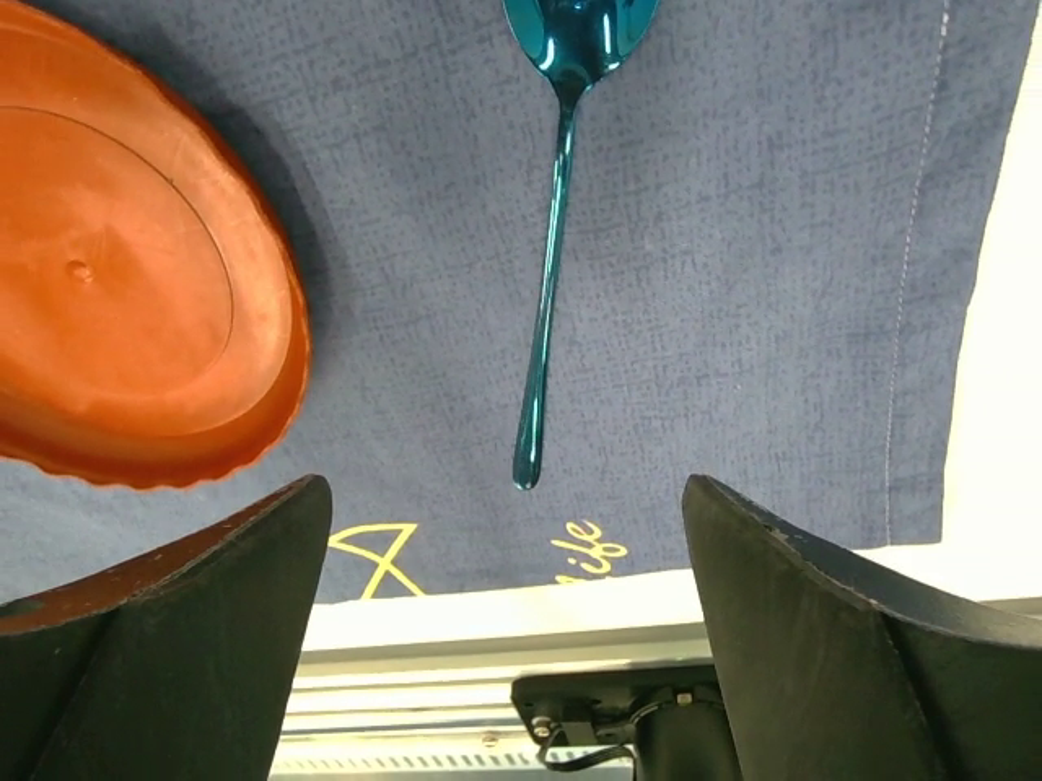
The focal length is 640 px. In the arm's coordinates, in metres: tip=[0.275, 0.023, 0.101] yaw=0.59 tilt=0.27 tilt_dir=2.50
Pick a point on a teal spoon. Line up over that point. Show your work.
Teal spoon: at (554, 261)
Where the gripper would land: (530, 314)
Offset right in the image ≈ 0.007 m
Offset up in the image ≈ 0.021 m
Image right, in the arm's axes = (cos(yaw), sin(yaw)) = (cos(0.59), sin(0.59)) = (0.831, 0.556)
Image up, in the arm's axes = (-sin(yaw), cos(yaw)) = (-0.556, 0.831)
Move = offset right × image right + offset up × image up = 0.007 × (0.831, 0.556) + 0.021 × (-0.556, 0.831) = (-0.006, 0.021) m
New position = tip + move = (0.275, 0.023) + (-0.006, 0.021) = (0.269, 0.044) m
Length of the move = √((-0.006)² + 0.021²) = 0.022 m
Lined up already (within 0.02 m)? 0.022 ≥ 0.02, so no
